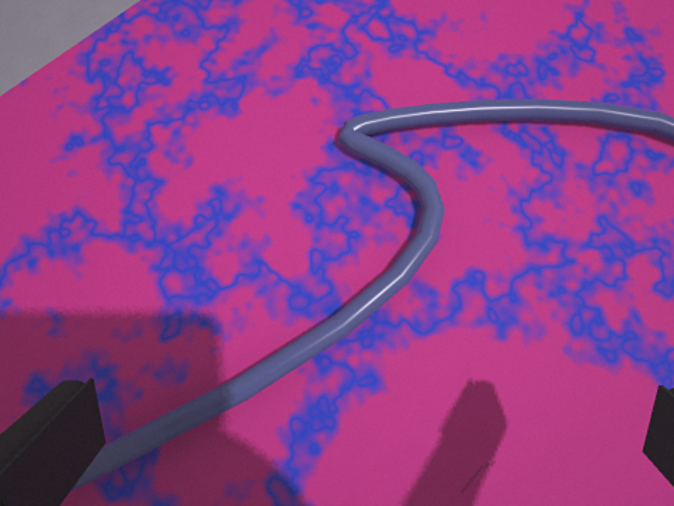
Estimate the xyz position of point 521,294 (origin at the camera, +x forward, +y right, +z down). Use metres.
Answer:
(0.133, 0.056, 0.012)

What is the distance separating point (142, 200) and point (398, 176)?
8.1cm

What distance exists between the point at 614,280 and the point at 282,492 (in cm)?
11.5

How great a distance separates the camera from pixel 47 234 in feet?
0.432

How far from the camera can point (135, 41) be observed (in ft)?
0.502

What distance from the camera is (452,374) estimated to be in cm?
12.5

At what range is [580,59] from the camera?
15.9 cm

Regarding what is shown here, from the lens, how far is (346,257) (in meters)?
0.134

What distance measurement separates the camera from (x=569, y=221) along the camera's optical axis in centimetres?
14.1

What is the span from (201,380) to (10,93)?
0.381 feet

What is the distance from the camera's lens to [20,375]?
4.73 inches

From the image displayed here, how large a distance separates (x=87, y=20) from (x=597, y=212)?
1.340 m

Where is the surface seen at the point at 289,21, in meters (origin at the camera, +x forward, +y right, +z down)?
(0.158, -0.017, -0.083)

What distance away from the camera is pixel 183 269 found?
131 millimetres

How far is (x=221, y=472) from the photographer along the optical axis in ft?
0.379

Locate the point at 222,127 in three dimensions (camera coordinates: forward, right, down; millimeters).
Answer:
(145, -38, -42)

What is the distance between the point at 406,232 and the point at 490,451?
0.066 meters
